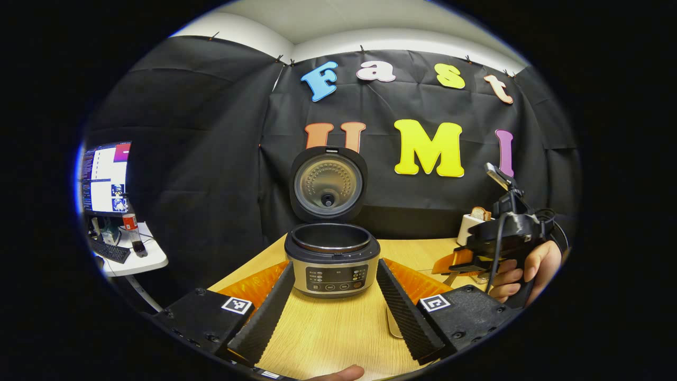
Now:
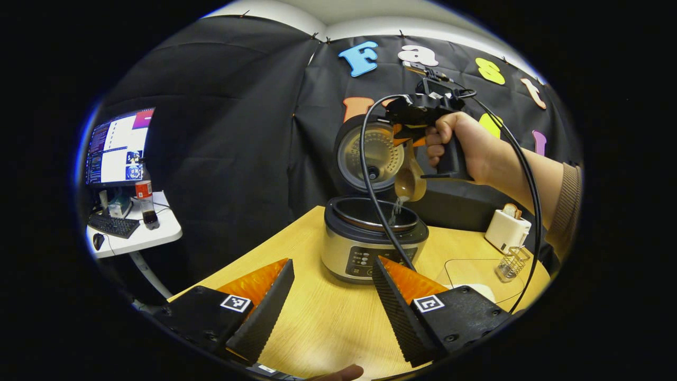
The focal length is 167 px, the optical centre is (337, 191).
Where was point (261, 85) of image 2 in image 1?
[228, 116]
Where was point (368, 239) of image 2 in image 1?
[321, 261]
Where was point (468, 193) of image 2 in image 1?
[432, 204]
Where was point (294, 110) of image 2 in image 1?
[260, 140]
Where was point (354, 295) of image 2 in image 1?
[321, 307]
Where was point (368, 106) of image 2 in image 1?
[328, 131]
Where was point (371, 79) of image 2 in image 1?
[331, 102]
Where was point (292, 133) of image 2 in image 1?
[259, 163]
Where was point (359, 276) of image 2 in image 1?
[322, 291]
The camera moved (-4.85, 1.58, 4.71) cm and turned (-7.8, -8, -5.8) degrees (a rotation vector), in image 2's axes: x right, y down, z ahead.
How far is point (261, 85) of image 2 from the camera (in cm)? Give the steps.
Same point in image 1: (228, 116)
Lens distortion: too large to triangulate
Estimated depth ~ 61.6 cm
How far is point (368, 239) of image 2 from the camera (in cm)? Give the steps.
Same point in image 1: (321, 261)
Lens distortion: too large to triangulate
Estimated depth ~ 23.4 cm
